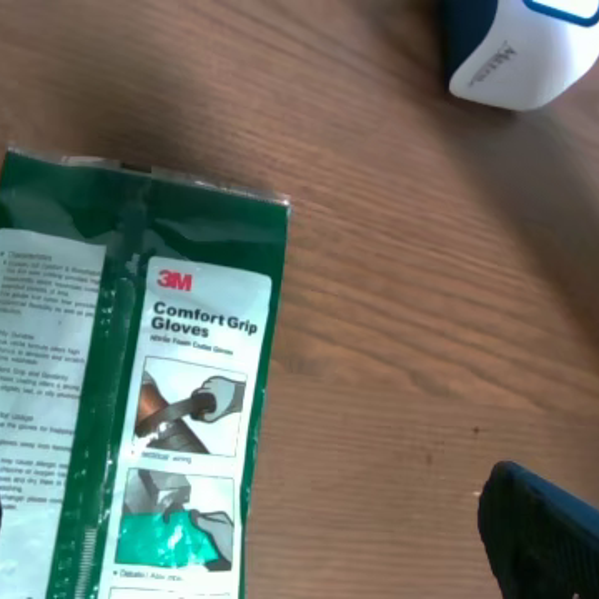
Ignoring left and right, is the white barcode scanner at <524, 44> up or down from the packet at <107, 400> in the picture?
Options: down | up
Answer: up
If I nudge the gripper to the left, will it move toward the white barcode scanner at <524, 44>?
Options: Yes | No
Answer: No
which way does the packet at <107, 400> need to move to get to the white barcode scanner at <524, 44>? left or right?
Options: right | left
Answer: right
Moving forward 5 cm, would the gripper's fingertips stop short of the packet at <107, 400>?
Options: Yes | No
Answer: Yes
